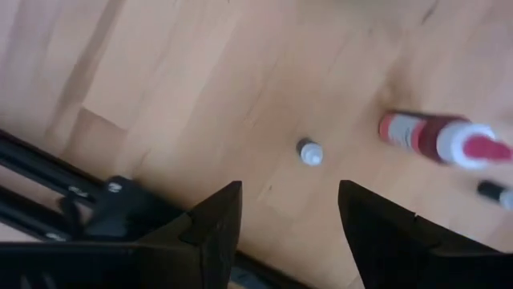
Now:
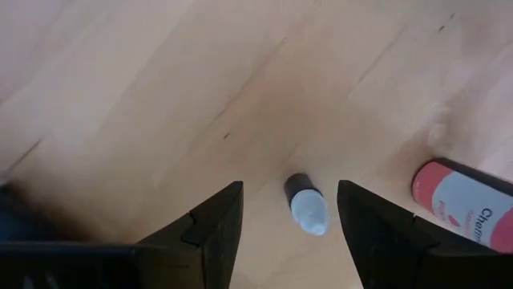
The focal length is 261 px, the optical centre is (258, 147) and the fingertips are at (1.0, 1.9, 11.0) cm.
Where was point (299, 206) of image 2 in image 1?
[305, 153]
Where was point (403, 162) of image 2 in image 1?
[369, 116]
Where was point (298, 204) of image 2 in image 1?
[304, 152]
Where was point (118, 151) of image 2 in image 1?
[193, 147]
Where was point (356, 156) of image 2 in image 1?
[338, 118]
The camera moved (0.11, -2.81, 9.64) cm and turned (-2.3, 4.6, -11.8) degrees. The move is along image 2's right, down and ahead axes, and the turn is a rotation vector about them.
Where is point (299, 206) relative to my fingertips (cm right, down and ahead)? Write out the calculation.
Same point in image 1: (305, 153)
Lens distortion: small
With the camera's turn undone = (305, 153) rotated by (2.3, -4.6, 11.8) degrees = (283, 150)
Parallax in y = 150 - 206 = -56 px
Pixels from centre = 150 - 147 = 3 px
Depth = (focal length × move down - pixels from centre × move ahead) / parallax = (261 × (-2.81) - 3 × 9.64) / (-56) = (-733.41 - 28.92) / (-56) = -762.33 / (-56) = 13.6 cm
Right of the camera = (x - centre x) × depth / focal length = (299 - 258) × 13.6 / 261 = 2.1 cm
Down from the camera = (y - centre y) × depth / focal length = (206 - 147) × 13.6 / 261 = 3.1 cm
Offset = (right, down, depth) - fingertips = (2.1, 3.1, 13.6) - (1.0, 1.9, 11.0) = (1.1, 1.2, 2.6) cm
Is that point where the fingertips would close? no
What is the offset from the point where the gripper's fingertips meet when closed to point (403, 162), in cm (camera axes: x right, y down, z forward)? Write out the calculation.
Same point in image 1: (369, 116)
Lens distortion: small
With the camera's turn undone = (369, 116) rotated by (2.3, -4.6, 11.8) degrees = (350, 127)
Parallax in x = 350 - 403 = -53 px
Pixels from centre = 350 - 258 = 92 px
Depth = (focal length × move right - pixels from centre × move ahead) / parallax = (261 × 0.11 - 92 × 9.64) / (-53) = (28.71 - 886.88) / (-53) = -858.17 / (-53) = 16.2 cm
Right of the camera = (x - centre x) × depth / focal length = (403 - 258) × 16.2 / 261 = 9.0 cm
Down from the camera = (y - centre y) × depth / focal length = (162 - 147) × 16.2 / 261 = 0.9 cm
Offset = (right, down, depth) - fingertips = (9.0, 0.9, 16.2) - (1.0, 1.9, 11.0) = (8.0, -1.0, 5.2) cm
Is that point where the fingertips would close? no
